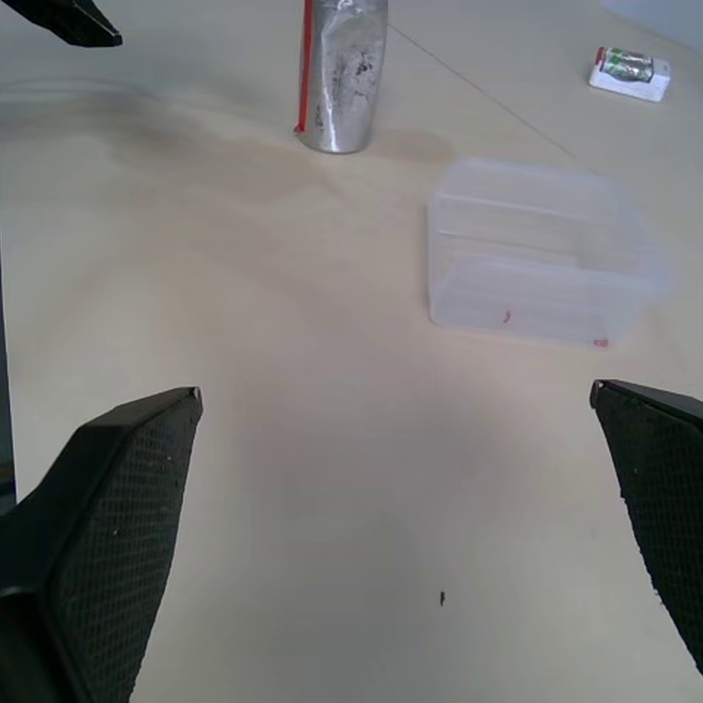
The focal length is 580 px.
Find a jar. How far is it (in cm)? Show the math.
Location: (339, 66)
Edge pixels: (300, 73), (380, 78)
Span in the image = √((380 - 300)² + (78 - 73)²) = 80 px
Physical span ≈ 5.1 cm
Depth = focal length · physical span / span in the image = 580 · 5.1 / 80 = 37.0 cm
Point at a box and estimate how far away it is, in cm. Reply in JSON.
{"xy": [541, 249], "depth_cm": 34.1}
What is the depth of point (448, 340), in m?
0.28
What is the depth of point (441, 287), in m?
0.27
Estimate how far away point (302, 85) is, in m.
0.37
